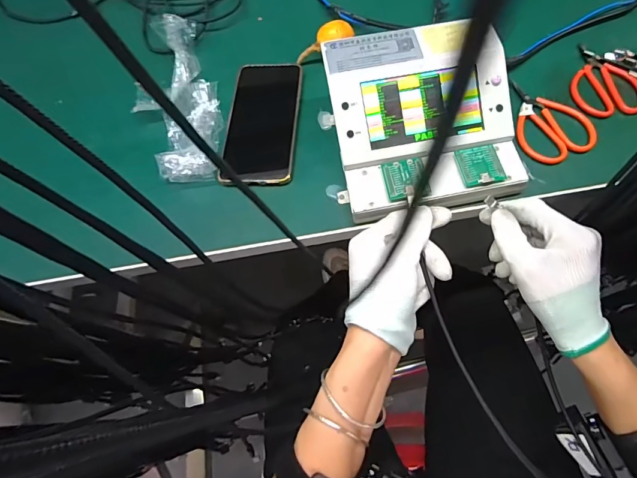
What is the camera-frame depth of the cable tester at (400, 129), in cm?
37.5
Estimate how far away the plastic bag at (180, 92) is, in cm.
42.5
